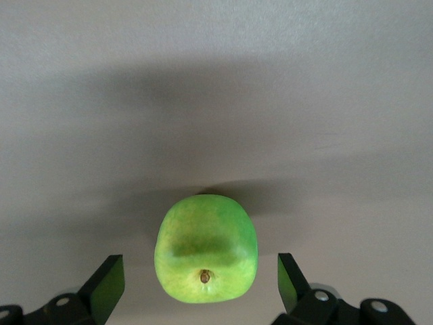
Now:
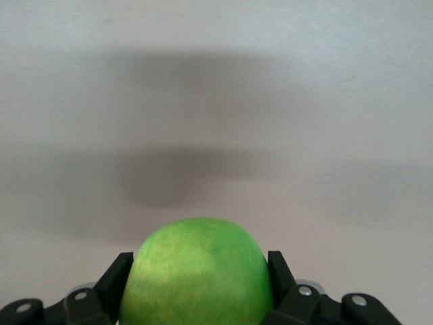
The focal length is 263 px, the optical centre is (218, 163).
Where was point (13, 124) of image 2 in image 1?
out of view
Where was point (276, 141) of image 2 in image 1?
[243, 101]
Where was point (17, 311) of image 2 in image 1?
on the gripper
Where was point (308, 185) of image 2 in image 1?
[304, 156]
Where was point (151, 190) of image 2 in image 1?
[94, 208]
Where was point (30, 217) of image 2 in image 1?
out of view
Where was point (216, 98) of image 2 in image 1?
[142, 56]
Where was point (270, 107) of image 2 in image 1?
[223, 51]
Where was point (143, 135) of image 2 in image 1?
[58, 133]
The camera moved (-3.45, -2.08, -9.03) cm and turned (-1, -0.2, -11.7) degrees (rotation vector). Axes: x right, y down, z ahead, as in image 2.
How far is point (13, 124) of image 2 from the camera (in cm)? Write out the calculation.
Same point in image 1: out of view, so can't triangulate
Depth by eye ≈ 31.4 cm
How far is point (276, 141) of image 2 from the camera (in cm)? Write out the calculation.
Same point in image 1: (243, 101)
Lens distortion: small
Without the rotation = (243, 101) rotated by (1, 0.2, 11.7) degrees = (257, 103)
Shift in y = 103 − 141 = -38 px
Pixels from centre = 103 − 163 = -60 px
Depth = (focal length × move down − pixels from centre × move ahead) / shift = (263 × (-2.08) − (-60) × (-9.03)) / (-38) = (-547.04 − 541.8) / (-38) = -1088.84 / (-38) = 28.7 cm
